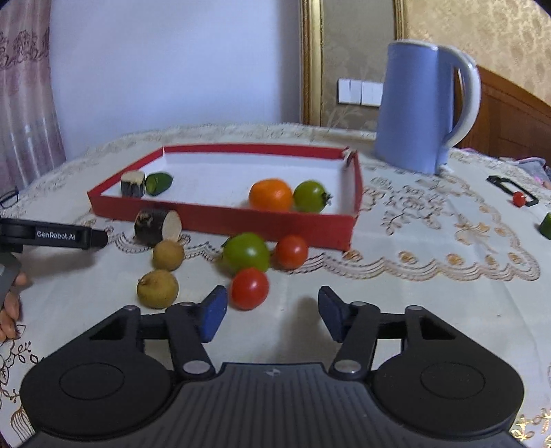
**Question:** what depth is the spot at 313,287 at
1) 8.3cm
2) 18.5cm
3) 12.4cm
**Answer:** 2

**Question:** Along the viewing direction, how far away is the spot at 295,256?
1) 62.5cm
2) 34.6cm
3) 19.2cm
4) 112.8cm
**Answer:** 3

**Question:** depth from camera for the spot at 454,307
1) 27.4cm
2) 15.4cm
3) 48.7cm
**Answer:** 2

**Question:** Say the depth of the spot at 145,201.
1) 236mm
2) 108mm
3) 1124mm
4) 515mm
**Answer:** 1

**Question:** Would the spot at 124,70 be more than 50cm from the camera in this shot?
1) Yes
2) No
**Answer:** 1

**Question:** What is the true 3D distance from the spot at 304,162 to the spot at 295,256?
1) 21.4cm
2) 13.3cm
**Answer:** 1

